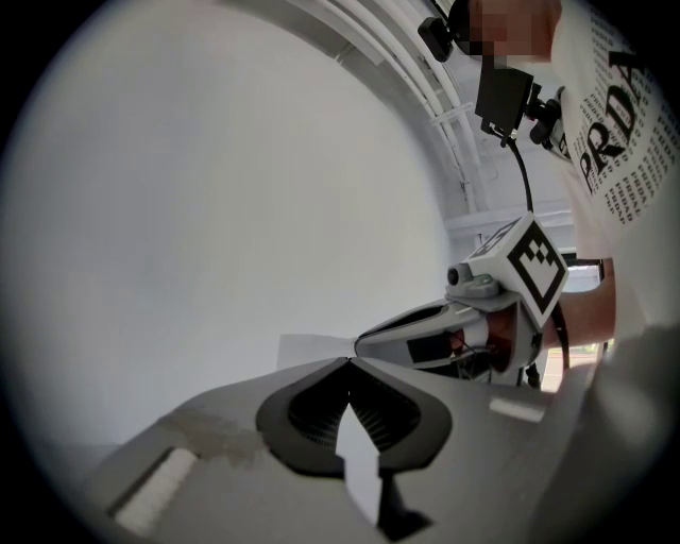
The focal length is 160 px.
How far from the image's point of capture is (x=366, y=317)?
653 millimetres

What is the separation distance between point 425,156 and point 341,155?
57.71 inches

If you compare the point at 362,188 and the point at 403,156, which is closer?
the point at 362,188

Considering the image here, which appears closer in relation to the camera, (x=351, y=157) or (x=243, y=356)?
(x=243, y=356)

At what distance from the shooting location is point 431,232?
1.27 metres

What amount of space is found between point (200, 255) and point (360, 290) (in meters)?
0.54

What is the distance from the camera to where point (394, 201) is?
0.86m

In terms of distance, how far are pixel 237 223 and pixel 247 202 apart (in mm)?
65

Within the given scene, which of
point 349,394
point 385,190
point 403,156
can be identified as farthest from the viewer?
point 403,156

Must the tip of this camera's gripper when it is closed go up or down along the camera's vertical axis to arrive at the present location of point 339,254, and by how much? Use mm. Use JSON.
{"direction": "up", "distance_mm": 119}

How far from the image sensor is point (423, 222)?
3.735ft

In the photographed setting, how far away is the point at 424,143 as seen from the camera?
149.9 centimetres

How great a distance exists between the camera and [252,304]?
0.37 metres

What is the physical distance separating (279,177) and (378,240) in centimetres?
49.1

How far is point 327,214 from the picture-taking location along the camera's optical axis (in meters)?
0.54

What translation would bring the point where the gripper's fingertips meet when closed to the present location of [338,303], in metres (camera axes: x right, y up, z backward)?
(-0.022, -0.055, -0.449)

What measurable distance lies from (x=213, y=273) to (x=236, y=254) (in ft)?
0.24

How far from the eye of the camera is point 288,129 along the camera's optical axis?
43.6cm

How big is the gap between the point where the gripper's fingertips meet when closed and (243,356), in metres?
0.39

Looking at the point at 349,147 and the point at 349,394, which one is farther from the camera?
the point at 349,147

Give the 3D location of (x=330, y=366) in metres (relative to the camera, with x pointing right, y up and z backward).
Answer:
(-0.007, -0.058, -0.092)

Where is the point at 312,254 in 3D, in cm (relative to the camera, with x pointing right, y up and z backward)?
(-9.3, 5.8, -49.9)

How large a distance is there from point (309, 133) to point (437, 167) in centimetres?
202.4

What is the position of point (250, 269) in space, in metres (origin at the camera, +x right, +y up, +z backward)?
(-0.234, 0.009, -0.374)

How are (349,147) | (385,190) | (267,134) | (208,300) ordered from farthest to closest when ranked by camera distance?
(385,190), (349,147), (267,134), (208,300)

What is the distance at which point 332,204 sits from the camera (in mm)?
557

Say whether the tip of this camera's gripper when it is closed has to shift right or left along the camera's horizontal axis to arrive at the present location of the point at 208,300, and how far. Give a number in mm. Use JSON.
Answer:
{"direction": "left", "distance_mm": 316}
